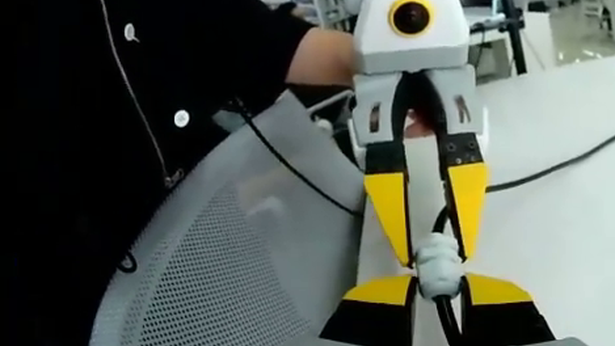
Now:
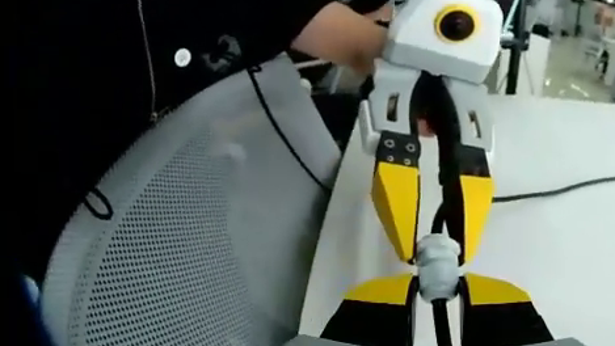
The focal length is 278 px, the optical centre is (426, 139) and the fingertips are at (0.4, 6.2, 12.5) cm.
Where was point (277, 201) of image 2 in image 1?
[311, 237]
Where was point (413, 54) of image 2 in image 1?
[383, 59]
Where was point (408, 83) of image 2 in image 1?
[389, 89]
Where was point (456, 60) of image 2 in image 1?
[426, 51]
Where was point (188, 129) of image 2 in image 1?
[207, 187]
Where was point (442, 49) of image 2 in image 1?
[407, 45]
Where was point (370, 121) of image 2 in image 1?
[355, 138]
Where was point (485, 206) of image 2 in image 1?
[479, 193]
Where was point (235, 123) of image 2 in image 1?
[252, 174]
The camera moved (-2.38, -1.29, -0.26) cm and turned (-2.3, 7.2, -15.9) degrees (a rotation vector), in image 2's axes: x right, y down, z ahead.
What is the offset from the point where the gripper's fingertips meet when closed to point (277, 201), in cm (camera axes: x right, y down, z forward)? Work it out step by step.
In image 1: (311, 237)
Lens distortion: large, but it has little effect on this depth
Corrected for the turn = (311, 237) rotated by (2.3, -7.2, 15.9) degrees = (247, 189)
Parallax in x = 247 - 277 = -30 px
Pixels from centre = 247 - 426 = -179 px
Depth = (focal length · move right - pixels from centre · move ahead) / parallax = (278 · (-2.38) - (-179) · (-0.26)) / (-30) = (-661.64 - 46.54) / (-30) = -708.18 / (-30) = 23.6 cm
Right of the camera ≈ -14.4 cm
Down from the camera ≈ 5.9 cm
From the fingertips = (right, down, depth) - fingertips = (-14.4, 5.9, 23.6) - (0.4, 6.2, 12.5) = (-14.8, -0.3, 11.1) cm
Between the fingers? no
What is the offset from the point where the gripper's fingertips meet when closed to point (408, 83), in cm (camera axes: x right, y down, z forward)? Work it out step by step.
In image 1: (389, 89)
Lens distortion: small
Corrected for the turn = (389, 89) rotated by (2.3, -7.2, 15.9) degrees = (370, 63)
Parallax in x = 370 - 408 = -38 px
Pixels from centre = 370 - 426 = -56 px
Depth = (focal length · move right - pixels from centre · move ahead) / parallax = (278 · (-2.38) - (-56) · (-0.26)) / (-38) = (-661.64 - 14.56) / (-38) = -676.2 / (-38) = 17.8 cm
Right of the camera = (x - centre x) · depth / focal length = (408 - 426) · 17.8 / 278 = -1.2 cm
Down from the camera = (y - centre y) · depth / focal length = (83 - 139) · 17.8 / 278 = -3.6 cm
From the fingertips = (right, down, depth) - fingertips = (-1.2, -3.6, 17.8) - (0.4, 6.2, 12.5) = (-1.6, -9.8, 5.3) cm
Between the fingers? no
